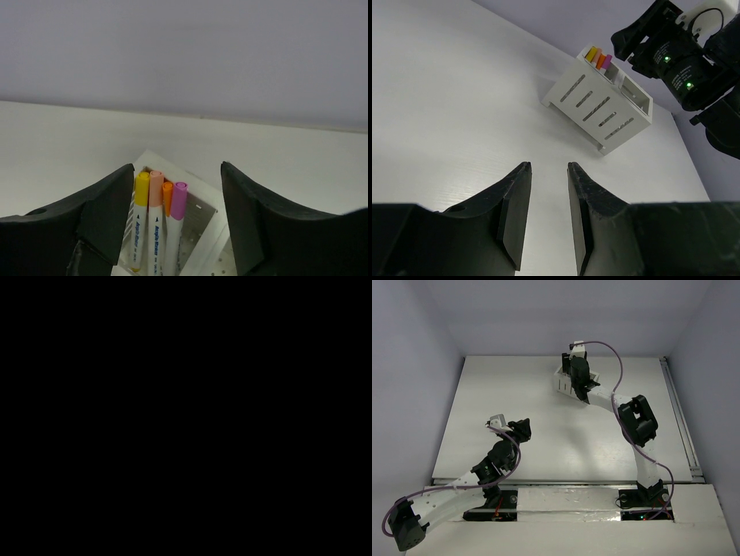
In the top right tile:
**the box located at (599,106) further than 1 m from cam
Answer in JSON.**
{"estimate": false}

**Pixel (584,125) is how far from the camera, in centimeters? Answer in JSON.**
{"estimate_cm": 47.5}

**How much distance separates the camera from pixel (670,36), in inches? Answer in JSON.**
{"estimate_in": 12.1}

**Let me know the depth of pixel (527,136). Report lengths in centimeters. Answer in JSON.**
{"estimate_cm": 41.0}

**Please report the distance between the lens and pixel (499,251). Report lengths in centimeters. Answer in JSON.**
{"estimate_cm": 7.5}

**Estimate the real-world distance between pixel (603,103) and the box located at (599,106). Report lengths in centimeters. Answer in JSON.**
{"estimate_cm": 1.1}

